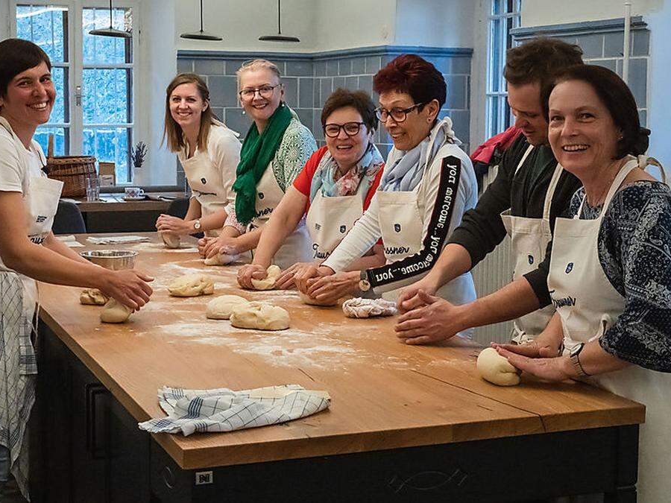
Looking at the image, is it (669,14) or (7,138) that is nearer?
(7,138)

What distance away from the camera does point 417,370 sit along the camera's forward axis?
2.32 metres

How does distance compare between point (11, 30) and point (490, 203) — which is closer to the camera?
point (490, 203)

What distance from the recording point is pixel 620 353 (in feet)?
6.58

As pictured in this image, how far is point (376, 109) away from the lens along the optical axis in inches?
141

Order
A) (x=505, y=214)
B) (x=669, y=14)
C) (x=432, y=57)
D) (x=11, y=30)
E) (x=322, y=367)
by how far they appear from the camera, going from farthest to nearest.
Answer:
(x=11, y=30) > (x=432, y=57) > (x=669, y=14) > (x=505, y=214) > (x=322, y=367)

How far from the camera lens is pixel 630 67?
4.53 meters

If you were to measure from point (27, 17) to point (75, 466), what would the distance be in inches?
230

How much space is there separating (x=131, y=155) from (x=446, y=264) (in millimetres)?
6022

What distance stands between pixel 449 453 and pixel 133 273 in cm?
124

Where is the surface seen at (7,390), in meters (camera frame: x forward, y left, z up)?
(2.82, 0.90, -0.38)

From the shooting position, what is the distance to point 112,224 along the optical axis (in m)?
6.61

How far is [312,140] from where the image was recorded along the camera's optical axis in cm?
421

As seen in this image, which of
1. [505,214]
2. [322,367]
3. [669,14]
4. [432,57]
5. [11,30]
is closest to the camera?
[322,367]

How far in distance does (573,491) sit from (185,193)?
19.2ft

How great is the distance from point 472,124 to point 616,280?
183 inches

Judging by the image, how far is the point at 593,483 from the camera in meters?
2.05

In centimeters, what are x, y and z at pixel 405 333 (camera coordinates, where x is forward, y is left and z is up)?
(259, -18, -21)

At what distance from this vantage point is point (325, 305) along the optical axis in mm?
3139

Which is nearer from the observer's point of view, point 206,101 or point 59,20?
point 206,101

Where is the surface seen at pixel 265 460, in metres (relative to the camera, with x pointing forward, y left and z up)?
(1.79, 0.12, -0.36)

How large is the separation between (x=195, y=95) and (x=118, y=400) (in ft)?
7.72

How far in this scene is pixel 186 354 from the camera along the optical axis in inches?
97.6
